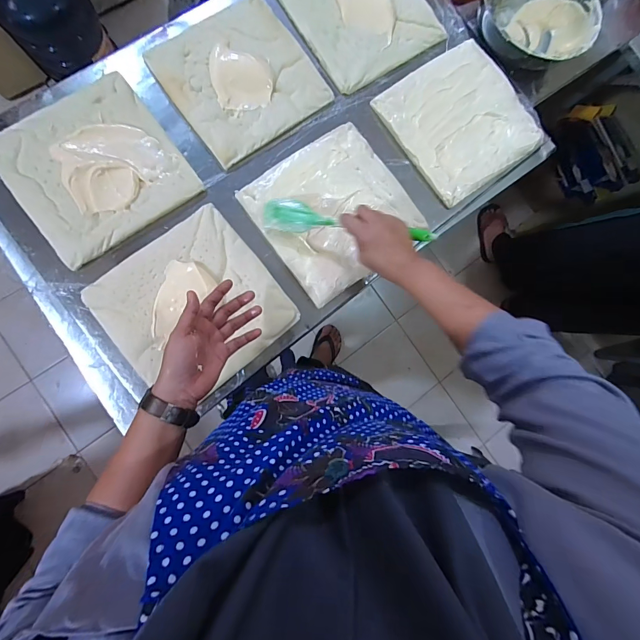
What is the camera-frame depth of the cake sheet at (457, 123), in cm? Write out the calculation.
Opposite edges: (421, 66), (498, 178)
Physical size across the view ≈ 26.3 cm
Apparent size = sqrt((498 - 421)^2 + (178 - 66)^2) = 136 px
Focal length ≈ 350 px
Depth = focal length * physical size / apparent size = 350 * 26.3 / 136 = 67.7 cm
